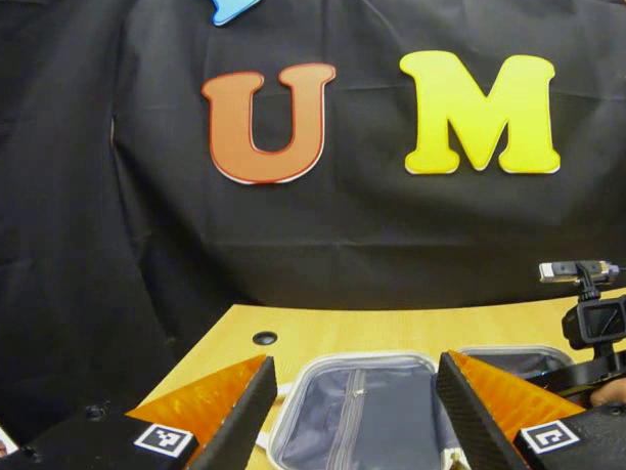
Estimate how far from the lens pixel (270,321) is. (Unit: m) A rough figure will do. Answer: Close to 0.70 m.
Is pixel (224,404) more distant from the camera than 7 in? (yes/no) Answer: No
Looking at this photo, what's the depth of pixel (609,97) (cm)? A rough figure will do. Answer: It's 45 cm away.
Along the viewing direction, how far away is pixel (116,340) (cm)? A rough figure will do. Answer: Approximately 69 cm.
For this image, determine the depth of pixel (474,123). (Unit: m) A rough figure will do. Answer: About 0.56 m.
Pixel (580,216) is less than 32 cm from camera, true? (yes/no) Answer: No
